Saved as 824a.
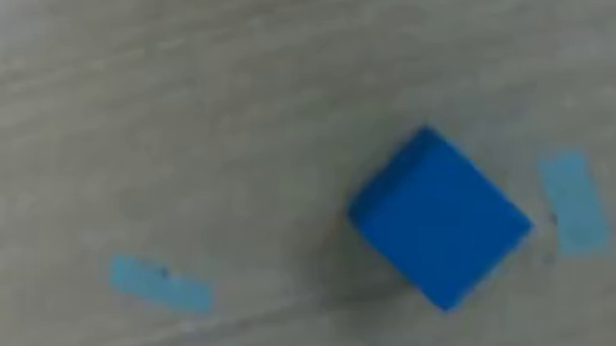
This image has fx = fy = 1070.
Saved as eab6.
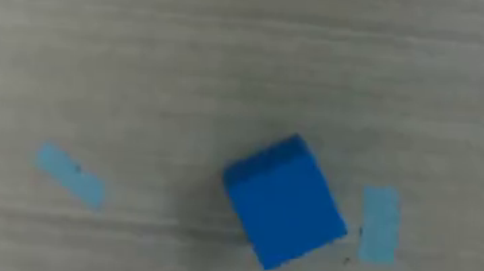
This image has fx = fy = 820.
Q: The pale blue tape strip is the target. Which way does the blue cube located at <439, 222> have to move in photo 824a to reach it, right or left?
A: Right
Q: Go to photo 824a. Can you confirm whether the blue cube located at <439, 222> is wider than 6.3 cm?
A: No
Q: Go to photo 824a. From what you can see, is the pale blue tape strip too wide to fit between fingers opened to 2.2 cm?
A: No
